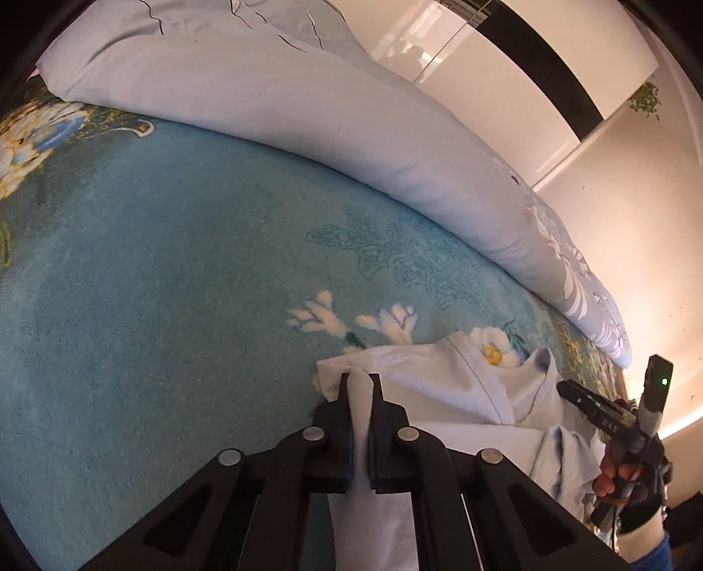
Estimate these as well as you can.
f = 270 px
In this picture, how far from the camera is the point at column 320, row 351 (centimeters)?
13.1
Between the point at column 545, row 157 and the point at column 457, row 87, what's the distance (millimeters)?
742
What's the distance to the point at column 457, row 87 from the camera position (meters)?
0.999
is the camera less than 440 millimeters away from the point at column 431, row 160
yep
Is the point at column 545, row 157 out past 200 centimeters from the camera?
nope
